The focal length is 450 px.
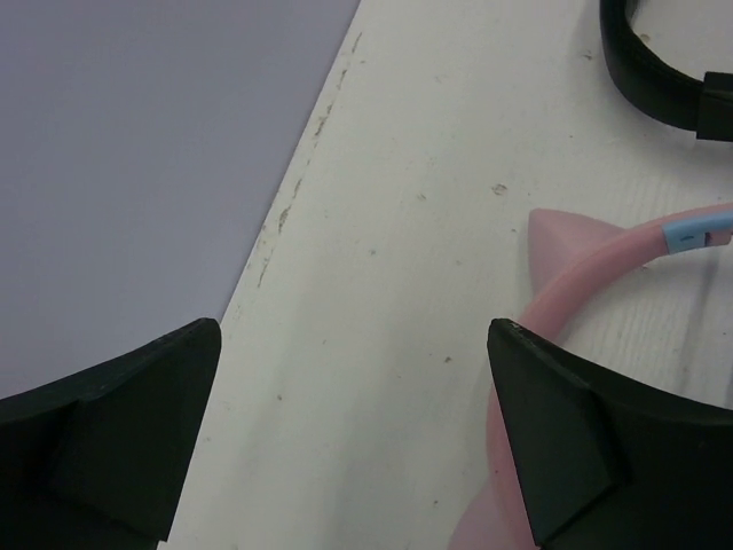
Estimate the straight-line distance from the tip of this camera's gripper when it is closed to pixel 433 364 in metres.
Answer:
0.100

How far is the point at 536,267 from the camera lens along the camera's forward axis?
224 mm

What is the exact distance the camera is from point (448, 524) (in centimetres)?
21.2

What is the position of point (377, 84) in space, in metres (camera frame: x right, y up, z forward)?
(0.005, 0.137, 0.310)

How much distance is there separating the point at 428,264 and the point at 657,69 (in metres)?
0.139

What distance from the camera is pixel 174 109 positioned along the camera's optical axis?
25.2 centimetres

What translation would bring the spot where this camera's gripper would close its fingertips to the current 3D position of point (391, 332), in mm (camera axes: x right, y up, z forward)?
(18, -13, 104)

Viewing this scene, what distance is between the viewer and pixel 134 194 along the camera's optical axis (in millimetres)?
246

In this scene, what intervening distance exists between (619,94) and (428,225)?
0.119 meters

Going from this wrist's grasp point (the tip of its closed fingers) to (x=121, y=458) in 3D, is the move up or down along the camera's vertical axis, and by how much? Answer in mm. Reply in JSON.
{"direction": "down", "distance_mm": 21}

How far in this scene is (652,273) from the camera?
0.200m

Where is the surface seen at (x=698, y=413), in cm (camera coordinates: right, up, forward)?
(5.1, -2.1, 6.9)

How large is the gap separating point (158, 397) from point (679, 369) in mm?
198

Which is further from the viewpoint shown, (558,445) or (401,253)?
(401,253)

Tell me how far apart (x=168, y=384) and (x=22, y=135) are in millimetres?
164

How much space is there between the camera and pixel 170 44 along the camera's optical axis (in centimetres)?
24.1

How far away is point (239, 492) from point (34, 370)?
0.434 feet

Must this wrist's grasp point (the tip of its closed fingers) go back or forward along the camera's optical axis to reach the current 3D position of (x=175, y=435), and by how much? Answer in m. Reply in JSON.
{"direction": "back", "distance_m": 0.032}

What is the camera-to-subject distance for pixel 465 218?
0.251 meters

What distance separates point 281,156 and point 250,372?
6.06 inches

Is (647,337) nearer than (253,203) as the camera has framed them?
Yes

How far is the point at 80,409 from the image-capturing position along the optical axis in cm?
8.0

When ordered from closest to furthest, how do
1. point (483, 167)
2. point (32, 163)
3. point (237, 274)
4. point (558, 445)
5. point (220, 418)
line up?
point (558, 445) → point (32, 163) → point (483, 167) → point (220, 418) → point (237, 274)

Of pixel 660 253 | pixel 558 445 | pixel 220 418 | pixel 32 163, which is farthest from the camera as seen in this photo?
pixel 220 418

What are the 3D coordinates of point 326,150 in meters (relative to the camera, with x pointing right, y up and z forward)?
(-0.030, 0.092, 0.315)

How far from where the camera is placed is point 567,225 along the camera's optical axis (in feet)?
0.731

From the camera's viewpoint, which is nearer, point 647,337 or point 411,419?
point 647,337
